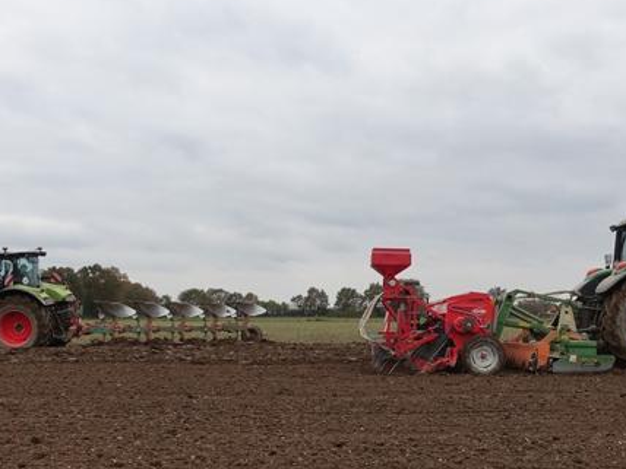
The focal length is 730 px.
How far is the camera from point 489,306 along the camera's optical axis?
32.2 ft

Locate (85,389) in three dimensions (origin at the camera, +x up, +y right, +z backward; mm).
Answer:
(-1738, -2530, -8214)

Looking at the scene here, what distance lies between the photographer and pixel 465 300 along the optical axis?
9770 millimetres

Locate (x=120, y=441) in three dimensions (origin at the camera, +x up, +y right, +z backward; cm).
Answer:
(-154, -142, -542)

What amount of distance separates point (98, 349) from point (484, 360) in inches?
303

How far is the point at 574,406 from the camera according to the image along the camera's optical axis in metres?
6.80

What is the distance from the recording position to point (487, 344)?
31.6 feet

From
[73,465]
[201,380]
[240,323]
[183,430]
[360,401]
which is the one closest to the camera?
[73,465]

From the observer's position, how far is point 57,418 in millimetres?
6397

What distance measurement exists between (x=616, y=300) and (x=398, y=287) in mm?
2971

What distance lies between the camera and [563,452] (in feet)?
16.2

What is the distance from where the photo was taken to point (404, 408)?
6.82 m

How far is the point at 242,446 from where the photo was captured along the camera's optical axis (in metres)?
5.25

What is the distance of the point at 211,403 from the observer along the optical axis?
715 centimetres

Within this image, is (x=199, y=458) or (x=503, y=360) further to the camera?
(x=503, y=360)

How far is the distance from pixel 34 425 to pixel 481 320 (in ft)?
19.4

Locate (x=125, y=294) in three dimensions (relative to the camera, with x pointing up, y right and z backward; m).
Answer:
(-2.63, -8.10, -31.98)

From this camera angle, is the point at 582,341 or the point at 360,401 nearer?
the point at 360,401

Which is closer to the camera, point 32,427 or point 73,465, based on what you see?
point 73,465

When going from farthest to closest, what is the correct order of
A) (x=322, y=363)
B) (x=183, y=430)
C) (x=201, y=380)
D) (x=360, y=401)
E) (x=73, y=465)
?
1. (x=322, y=363)
2. (x=201, y=380)
3. (x=360, y=401)
4. (x=183, y=430)
5. (x=73, y=465)

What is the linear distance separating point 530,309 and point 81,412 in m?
6.53

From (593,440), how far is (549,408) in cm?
148

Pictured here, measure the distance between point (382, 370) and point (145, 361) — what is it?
13.6ft
